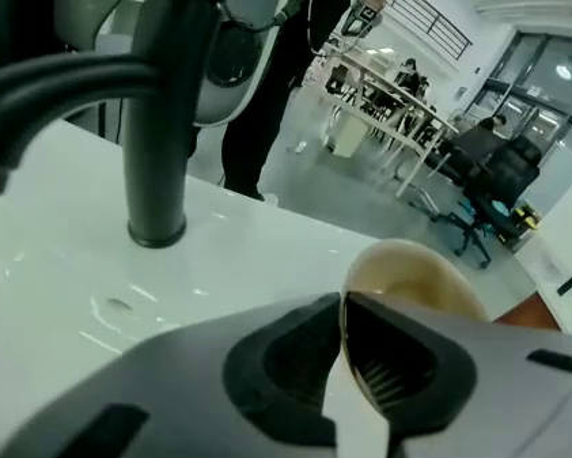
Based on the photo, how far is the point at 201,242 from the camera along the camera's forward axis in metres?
0.16

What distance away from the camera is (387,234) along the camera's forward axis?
1135 mm

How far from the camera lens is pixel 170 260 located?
0.14 metres

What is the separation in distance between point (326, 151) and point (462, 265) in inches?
56.60

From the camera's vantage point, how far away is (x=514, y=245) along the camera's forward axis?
5.982ft

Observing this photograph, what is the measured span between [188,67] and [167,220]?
9.4 cm

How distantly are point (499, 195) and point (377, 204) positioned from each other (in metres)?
1.16

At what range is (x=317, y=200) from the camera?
44.42 inches

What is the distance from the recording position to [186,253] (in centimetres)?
14.8

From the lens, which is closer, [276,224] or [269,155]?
[276,224]

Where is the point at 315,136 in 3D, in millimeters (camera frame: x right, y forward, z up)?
(244, 1698, 828)

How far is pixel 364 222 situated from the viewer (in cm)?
113.8

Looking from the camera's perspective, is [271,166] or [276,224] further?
[271,166]

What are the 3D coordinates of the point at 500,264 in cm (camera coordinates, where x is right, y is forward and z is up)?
(223.9, 145.6, -51.1)

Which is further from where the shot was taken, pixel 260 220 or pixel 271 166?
pixel 271 166

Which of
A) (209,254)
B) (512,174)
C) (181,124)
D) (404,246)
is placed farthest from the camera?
(512,174)

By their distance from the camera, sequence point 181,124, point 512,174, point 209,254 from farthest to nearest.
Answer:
point 512,174, point 209,254, point 181,124

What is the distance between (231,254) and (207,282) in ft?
0.09

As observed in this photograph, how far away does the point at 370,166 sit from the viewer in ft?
5.64

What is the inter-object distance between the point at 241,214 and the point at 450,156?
1.75 metres

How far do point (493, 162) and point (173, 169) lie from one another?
211.5 cm

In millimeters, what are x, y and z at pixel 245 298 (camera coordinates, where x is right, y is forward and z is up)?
(-29, 144, -48)

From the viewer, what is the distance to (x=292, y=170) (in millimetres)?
1233
